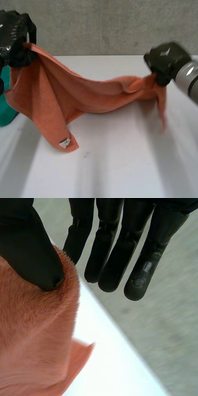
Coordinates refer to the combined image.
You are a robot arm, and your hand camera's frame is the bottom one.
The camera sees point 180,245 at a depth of 57.4 centimeters.
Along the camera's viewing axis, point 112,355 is 52.6 centimeters out.
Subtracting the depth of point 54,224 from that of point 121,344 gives -16.1 centimeters.
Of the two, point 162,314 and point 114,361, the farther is point 162,314.
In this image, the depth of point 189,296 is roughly 57.8 centimeters.
